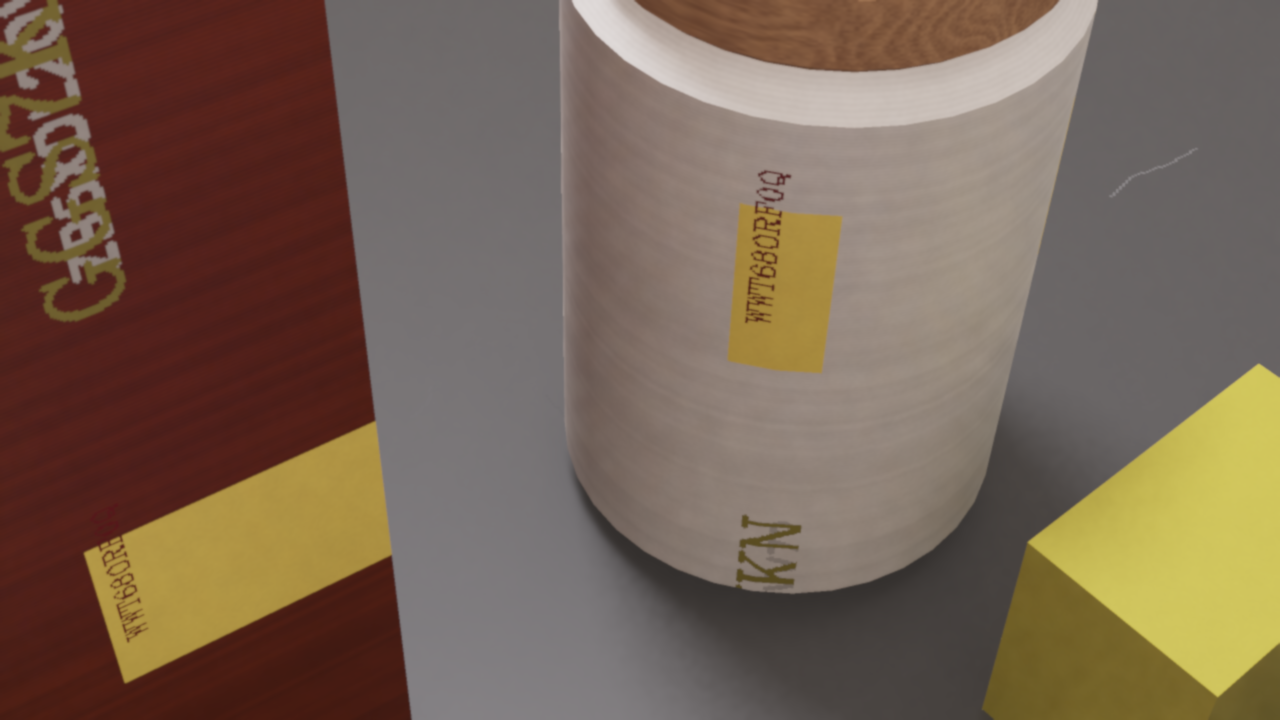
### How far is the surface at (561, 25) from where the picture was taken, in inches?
roughly 11.2 inches

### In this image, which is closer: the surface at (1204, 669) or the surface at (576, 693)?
the surface at (1204, 669)

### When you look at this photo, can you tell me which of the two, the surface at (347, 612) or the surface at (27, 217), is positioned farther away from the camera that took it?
the surface at (347, 612)

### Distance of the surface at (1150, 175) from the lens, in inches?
roughly 16.2 inches

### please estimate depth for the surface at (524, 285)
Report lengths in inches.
roughly 15.2 inches

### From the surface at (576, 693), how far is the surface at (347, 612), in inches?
roughly 2.3 inches

